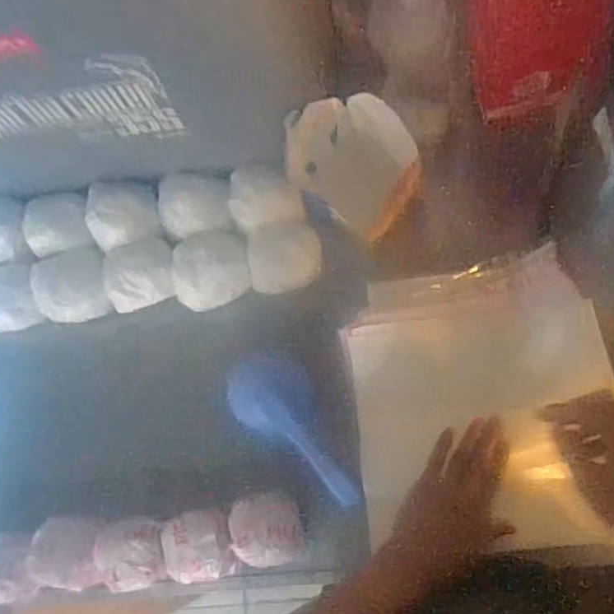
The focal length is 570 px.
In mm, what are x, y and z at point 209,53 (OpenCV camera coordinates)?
(-94, -259, 686)

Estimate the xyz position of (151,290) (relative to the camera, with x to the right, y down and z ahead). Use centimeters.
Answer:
(-17.6, -1.3, 72.8)

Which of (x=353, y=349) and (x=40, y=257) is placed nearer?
(x=353, y=349)

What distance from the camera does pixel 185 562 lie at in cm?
62.0

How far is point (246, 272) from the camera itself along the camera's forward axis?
730 millimetres

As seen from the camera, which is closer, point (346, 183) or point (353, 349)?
point (353, 349)

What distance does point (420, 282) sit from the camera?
648 millimetres

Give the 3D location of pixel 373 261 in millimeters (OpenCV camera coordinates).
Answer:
(87, -55, 736)

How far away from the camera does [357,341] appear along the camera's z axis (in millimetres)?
641

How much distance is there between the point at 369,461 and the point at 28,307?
0.46 metres

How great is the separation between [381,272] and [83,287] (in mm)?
360

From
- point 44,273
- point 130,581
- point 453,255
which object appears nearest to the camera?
point 130,581

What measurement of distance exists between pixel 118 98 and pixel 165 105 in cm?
4.2

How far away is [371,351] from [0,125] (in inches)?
16.47

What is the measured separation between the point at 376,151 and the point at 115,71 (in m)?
0.28

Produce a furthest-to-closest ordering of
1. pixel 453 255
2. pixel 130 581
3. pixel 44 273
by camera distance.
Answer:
pixel 44 273, pixel 453 255, pixel 130 581

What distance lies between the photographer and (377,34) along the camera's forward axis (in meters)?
0.74

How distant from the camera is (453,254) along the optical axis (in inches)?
27.51

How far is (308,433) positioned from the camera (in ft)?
2.13

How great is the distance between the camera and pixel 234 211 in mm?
735

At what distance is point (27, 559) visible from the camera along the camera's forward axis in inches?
25.92

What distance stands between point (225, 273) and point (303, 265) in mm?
98

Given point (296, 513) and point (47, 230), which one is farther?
point (47, 230)
